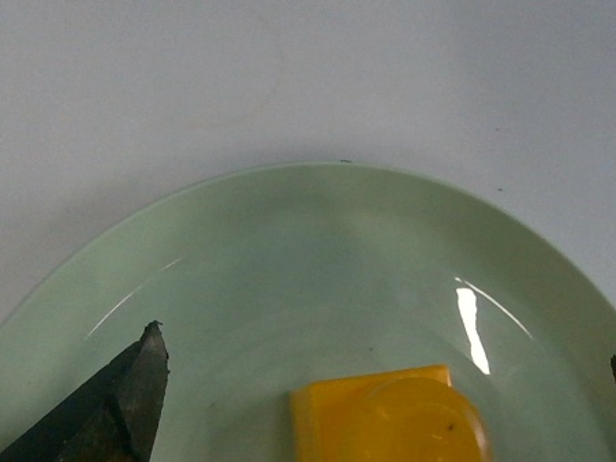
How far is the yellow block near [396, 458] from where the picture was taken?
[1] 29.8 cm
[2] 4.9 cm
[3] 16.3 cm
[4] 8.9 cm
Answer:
4
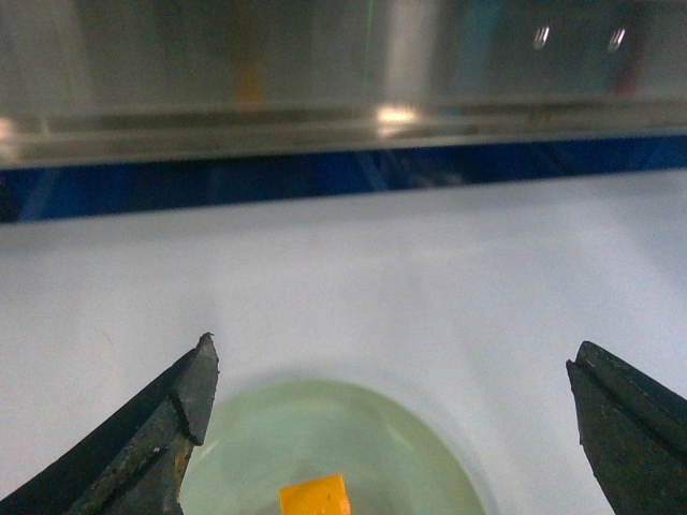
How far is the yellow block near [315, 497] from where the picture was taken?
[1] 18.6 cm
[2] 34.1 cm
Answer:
1
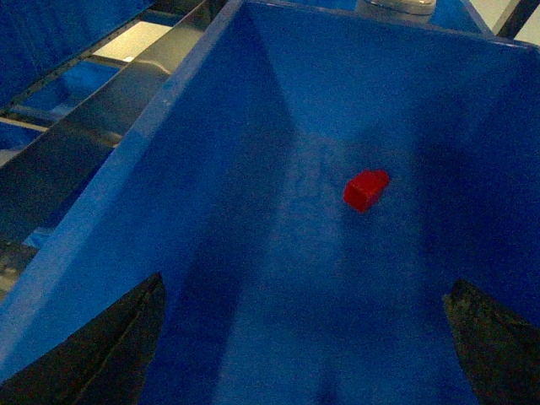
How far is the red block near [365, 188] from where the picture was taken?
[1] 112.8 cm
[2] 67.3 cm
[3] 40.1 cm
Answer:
3
